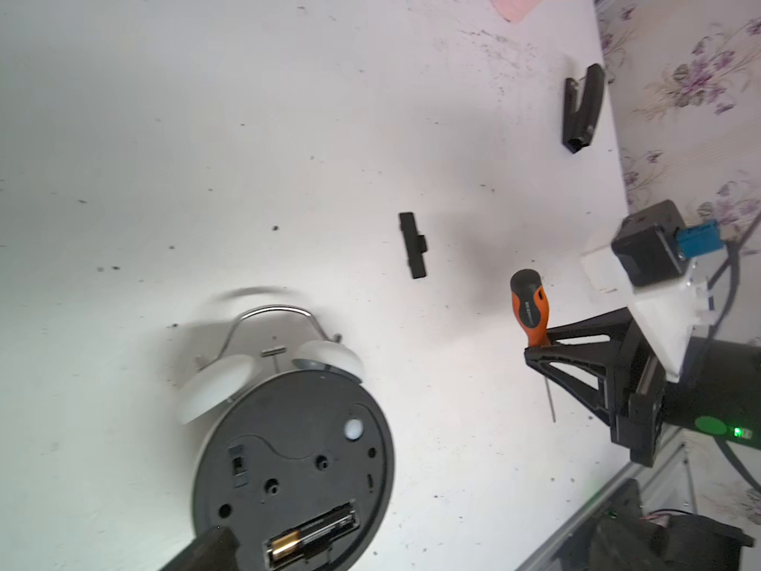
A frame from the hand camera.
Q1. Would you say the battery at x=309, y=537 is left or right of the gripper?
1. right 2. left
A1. 2

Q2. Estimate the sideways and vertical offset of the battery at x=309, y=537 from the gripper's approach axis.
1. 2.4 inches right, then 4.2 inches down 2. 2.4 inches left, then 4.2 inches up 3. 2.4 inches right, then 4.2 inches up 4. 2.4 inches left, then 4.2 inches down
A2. 4

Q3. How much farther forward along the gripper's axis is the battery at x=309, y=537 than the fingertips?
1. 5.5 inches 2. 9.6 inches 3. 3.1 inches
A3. 3

